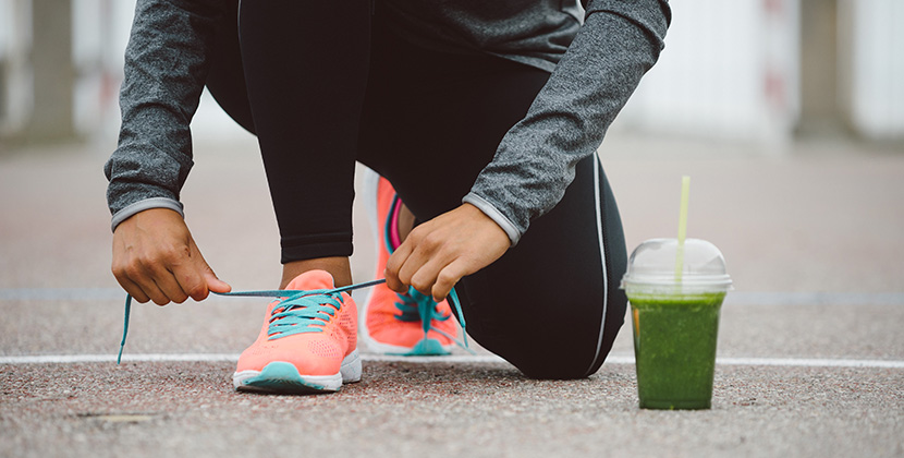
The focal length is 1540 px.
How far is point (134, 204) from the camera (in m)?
1.478
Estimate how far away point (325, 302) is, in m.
1.509
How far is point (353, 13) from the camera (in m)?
1.550
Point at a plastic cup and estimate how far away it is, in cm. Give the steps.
Location: (674, 320)
Edges: (674, 239), (674, 407)
Span in pixels = 407 - 239 = 168 px
Actual span ~ 14.7 cm
Distance from the camera = focal length * actual span / span in pixels = 1540 * 14.7 / 168 = 134.8 cm
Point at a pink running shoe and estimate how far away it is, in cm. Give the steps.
Location: (394, 308)
Edges: (370, 177), (416, 353)
Span in pixels = sqrt((416 - 370)**2 + (353 - 177)**2) = 182 px
Actual span ~ 22.0 cm
Distance from the camera = focal length * actual span / span in pixels = 1540 * 22.0 / 182 = 186.2 cm
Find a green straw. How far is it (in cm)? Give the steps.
Location: (682, 227)
Edges: (678, 282), (686, 176)
Span in pixels = sqrt((686 - 678)**2 + (282 - 176)**2) = 106 px
Actual span ~ 9.3 cm
Distance from the camera = focal length * actual span / span in pixels = 1540 * 9.3 / 106 = 135.1 cm
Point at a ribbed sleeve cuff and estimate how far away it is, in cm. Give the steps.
Location: (144, 207)
Edges: (113, 216), (180, 202)
Span in pixels = sqrt((180 - 113)**2 + (216 - 202)**2) = 68 px
Actual span ~ 6.5 cm
Distance from the camera = focal length * actual span / span in pixels = 1540 * 6.5 / 68 = 147.2 cm
